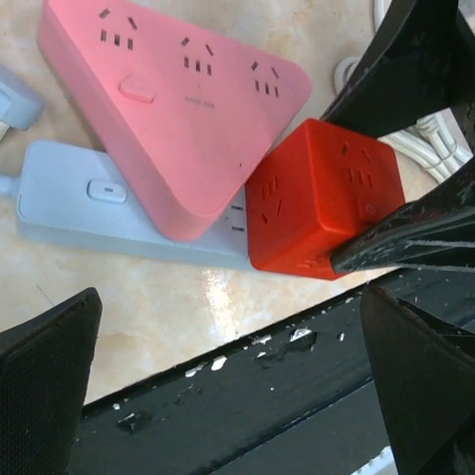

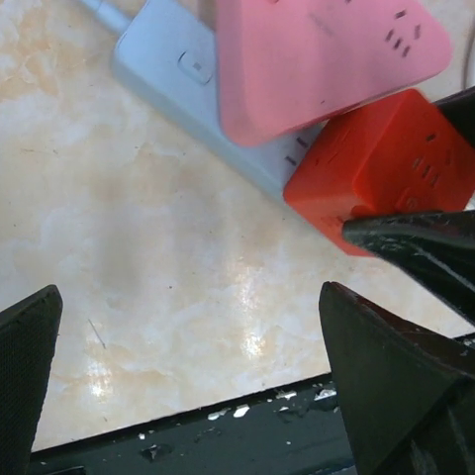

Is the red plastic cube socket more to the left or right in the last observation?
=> Right.
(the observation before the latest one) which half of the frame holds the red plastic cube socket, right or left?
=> Right.
